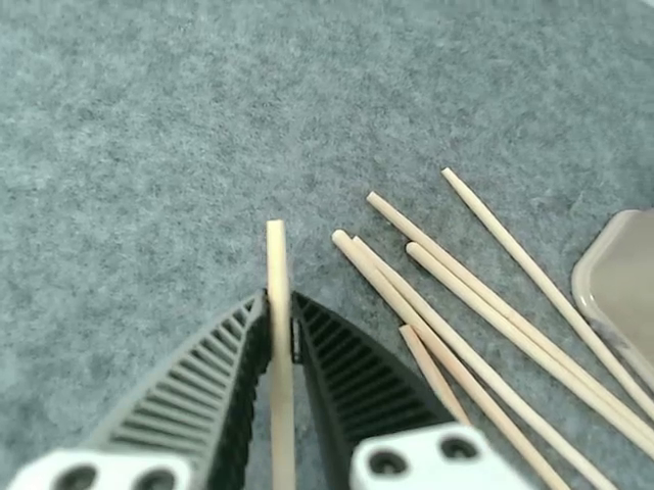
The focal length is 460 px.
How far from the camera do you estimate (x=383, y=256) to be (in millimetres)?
187

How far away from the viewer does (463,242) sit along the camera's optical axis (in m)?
0.198

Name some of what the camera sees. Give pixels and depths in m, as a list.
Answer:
- basket (618, 277): 0.207 m

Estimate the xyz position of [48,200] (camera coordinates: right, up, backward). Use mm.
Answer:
(-96, 16, -160)

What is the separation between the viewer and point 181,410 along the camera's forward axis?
8.7 centimetres

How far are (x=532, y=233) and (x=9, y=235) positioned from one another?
0.672ft

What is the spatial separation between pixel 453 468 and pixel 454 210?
144 mm

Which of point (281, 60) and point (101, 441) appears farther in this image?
point (281, 60)

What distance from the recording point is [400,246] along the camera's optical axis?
190mm

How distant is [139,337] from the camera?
153 millimetres

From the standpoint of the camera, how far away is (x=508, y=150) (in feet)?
0.709

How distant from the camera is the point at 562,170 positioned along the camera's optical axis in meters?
0.220

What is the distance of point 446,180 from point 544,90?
8.0 centimetres

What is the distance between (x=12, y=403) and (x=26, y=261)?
4.4 centimetres

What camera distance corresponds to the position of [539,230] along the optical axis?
0.209 m

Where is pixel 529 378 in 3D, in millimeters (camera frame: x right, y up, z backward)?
(81, -52, -185)

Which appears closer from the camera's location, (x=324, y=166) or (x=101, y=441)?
(x=101, y=441)

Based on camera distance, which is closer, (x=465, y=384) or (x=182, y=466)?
(x=182, y=466)
